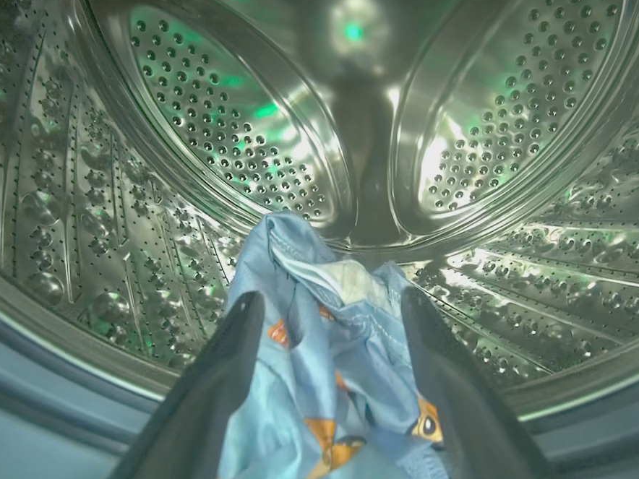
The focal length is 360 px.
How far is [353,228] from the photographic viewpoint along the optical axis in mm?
407

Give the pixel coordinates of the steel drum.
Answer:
[530, 128]

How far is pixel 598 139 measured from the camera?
0.927ft

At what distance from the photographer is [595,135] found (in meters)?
0.284

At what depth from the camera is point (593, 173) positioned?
0.287 m
